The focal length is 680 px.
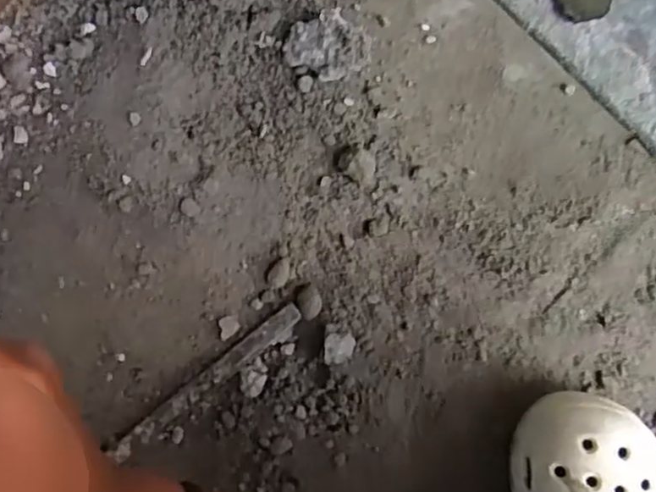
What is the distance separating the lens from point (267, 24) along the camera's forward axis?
530 millimetres

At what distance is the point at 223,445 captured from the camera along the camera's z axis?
1.648 ft

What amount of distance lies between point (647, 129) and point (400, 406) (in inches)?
13.53

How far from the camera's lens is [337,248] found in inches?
20.29

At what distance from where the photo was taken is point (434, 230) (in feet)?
1.762

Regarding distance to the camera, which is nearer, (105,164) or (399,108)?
(105,164)

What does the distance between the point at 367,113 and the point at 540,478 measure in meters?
0.288

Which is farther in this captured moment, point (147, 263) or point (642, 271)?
point (642, 271)

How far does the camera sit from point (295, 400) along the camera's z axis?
506mm

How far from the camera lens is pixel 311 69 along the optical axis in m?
0.526

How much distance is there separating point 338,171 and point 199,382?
190 mm

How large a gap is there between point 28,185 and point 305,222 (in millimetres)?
211

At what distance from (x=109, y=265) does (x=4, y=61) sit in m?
0.191

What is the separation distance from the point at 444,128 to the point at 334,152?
90 mm

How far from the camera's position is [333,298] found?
51.2 centimetres

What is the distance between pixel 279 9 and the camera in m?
0.533

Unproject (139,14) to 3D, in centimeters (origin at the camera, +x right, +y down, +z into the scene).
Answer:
(-14.5, -17.7, 50.3)

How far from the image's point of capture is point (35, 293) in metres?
0.480

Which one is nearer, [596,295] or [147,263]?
[147,263]

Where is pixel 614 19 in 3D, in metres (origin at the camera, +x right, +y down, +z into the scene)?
(0.086, -0.069, 0.212)

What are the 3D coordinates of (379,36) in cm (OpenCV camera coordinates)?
(4.1, -16.9, 54.8)
